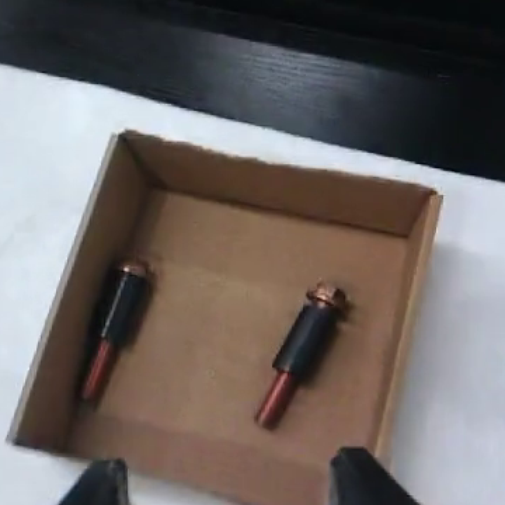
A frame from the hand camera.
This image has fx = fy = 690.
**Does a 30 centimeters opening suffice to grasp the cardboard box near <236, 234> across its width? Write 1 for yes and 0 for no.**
1

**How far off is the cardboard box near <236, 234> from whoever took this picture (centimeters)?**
35.9 centimeters

